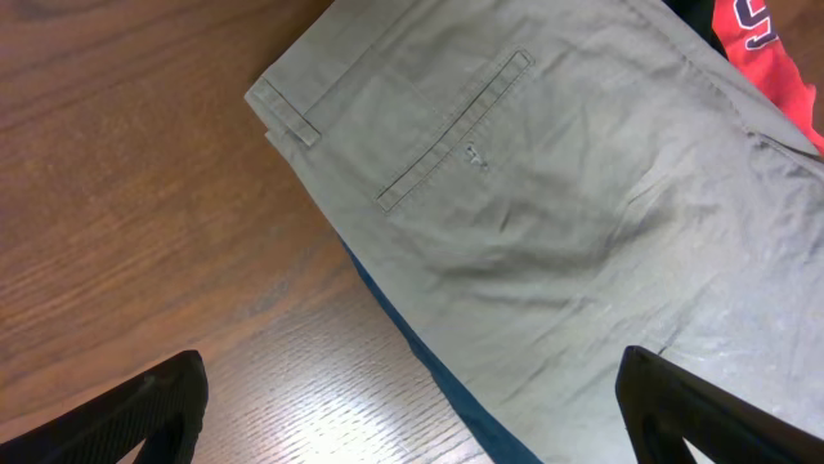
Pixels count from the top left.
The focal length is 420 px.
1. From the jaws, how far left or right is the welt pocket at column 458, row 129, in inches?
right by 1.2 inches
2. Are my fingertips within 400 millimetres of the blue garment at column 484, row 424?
yep
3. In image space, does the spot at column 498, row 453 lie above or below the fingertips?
below
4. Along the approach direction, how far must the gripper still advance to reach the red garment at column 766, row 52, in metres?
0.279 metres
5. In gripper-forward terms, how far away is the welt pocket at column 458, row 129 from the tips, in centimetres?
20.4 centimetres
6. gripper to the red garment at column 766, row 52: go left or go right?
right
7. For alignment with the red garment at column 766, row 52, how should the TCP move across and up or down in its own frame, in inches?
right by 10.8 inches, then up by 2.5 inches
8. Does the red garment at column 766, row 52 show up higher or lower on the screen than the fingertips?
higher
